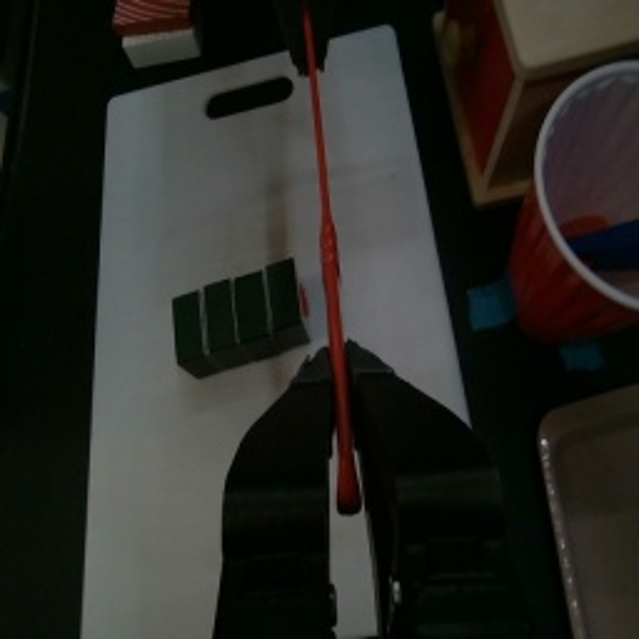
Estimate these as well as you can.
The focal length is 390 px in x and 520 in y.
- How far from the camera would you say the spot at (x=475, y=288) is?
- Around 27.8 cm.
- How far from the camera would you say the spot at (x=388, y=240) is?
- Around 29.7 cm.
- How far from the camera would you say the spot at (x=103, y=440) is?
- Around 28.6 cm.
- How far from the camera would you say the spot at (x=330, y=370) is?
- Around 11.6 cm.
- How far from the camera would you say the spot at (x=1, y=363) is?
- Around 31.4 cm.
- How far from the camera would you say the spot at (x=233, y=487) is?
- Around 7.3 cm.
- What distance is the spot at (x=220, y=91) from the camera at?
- Around 35.4 cm.
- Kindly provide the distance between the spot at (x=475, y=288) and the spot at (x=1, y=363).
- Around 37.4 cm.
